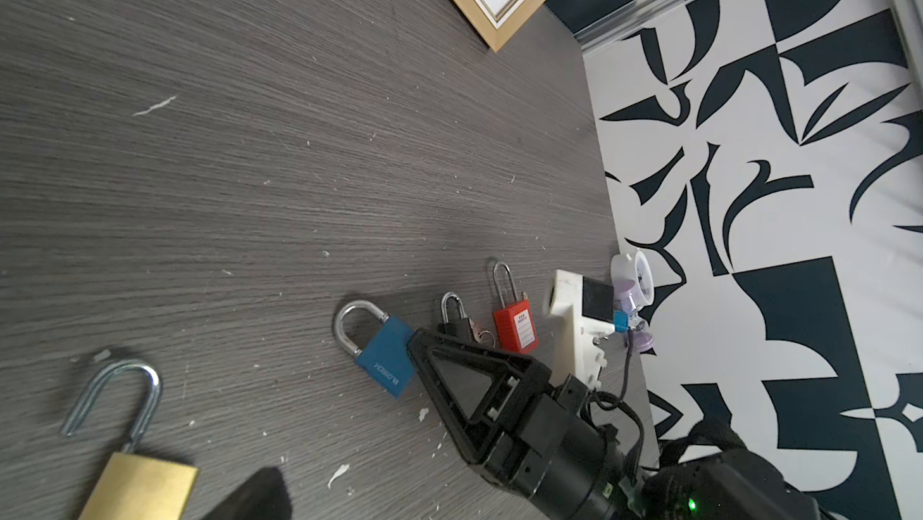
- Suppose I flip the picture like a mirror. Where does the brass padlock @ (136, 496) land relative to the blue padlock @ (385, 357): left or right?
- Right
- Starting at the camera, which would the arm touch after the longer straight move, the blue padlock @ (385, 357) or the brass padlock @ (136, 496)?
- The blue padlock
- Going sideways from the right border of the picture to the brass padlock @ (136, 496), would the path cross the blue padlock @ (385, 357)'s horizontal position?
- Yes
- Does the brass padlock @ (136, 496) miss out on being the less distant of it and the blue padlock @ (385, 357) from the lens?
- No
